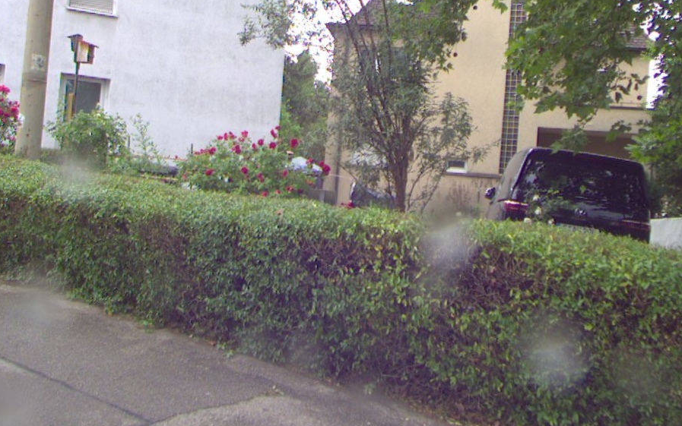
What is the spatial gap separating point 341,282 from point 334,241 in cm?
25

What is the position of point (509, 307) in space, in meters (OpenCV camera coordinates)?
(0.91, 0.50, 4.18)

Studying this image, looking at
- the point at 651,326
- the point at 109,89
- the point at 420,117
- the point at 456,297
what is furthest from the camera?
the point at 109,89

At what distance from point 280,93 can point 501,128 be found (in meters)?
13.0

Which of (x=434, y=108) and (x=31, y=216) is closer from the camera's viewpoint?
(x=31, y=216)

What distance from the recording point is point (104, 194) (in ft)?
19.6

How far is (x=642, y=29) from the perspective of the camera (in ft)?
26.4

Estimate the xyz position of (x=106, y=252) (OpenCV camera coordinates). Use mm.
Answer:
(-1870, 299, 5903)

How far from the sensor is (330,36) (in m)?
6.82

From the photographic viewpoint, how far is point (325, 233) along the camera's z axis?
15.6ft

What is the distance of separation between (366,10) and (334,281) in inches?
110

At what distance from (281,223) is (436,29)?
13.3ft

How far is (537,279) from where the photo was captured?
4.00 metres

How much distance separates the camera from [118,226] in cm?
583

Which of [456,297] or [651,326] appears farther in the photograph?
[456,297]

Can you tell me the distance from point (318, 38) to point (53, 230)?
2935mm

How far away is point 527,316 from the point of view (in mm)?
4049

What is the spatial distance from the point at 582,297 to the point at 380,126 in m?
3.34

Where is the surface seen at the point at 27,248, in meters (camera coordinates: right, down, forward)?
(-2.79, 0.31, 6.57)

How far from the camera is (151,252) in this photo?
5.63m

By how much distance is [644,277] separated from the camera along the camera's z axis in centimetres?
368

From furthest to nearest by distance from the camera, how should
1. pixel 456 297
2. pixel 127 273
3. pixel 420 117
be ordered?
pixel 420 117, pixel 127 273, pixel 456 297

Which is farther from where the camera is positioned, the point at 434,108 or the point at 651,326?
the point at 434,108
